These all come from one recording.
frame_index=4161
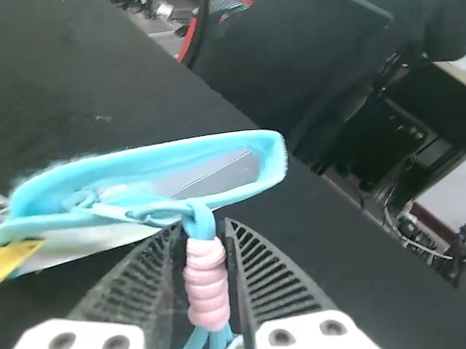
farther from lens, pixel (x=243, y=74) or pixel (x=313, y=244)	Pixel (x=243, y=74)
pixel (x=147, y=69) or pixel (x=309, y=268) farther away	Pixel (x=147, y=69)
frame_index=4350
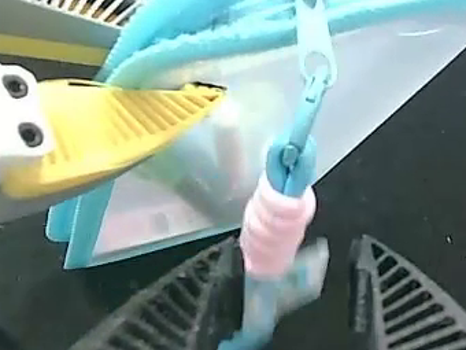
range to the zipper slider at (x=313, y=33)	5.5 inches
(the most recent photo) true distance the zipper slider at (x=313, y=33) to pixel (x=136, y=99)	1.9 inches
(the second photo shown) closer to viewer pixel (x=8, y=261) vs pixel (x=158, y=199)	Pixel (x=158, y=199)
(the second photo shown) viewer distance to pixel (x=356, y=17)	5.9 inches
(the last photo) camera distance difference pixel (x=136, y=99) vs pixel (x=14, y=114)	1.4 inches
